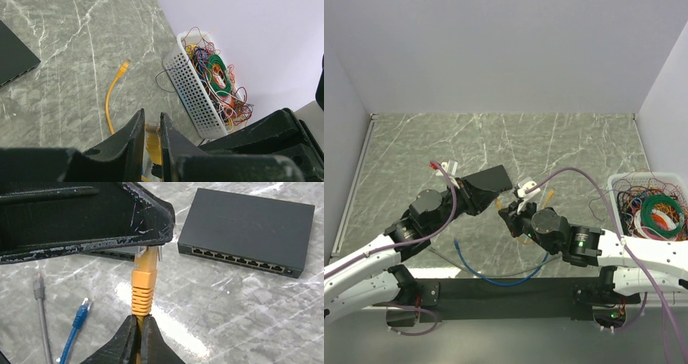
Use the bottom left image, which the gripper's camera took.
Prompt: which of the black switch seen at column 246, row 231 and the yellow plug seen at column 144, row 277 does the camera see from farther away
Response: The black switch

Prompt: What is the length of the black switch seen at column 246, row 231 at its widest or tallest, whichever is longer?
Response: ~15.7 cm

